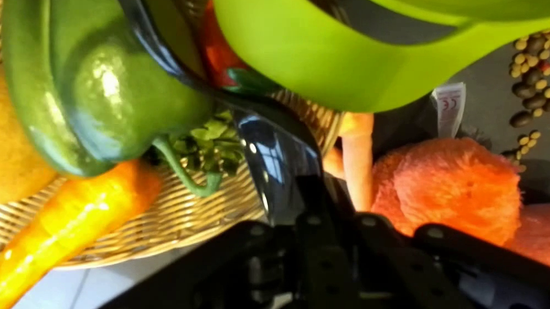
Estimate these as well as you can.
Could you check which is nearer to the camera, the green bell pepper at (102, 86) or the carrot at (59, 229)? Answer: the green bell pepper
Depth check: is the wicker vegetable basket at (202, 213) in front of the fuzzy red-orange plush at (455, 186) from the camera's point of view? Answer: nope
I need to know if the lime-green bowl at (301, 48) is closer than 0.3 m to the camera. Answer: yep
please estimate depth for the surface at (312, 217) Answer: around 0.132 m
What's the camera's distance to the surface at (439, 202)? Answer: around 0.198 m
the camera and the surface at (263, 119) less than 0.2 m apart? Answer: yep
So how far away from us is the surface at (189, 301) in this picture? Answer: around 0.089 m
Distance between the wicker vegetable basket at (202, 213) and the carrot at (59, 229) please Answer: around 0.074 m
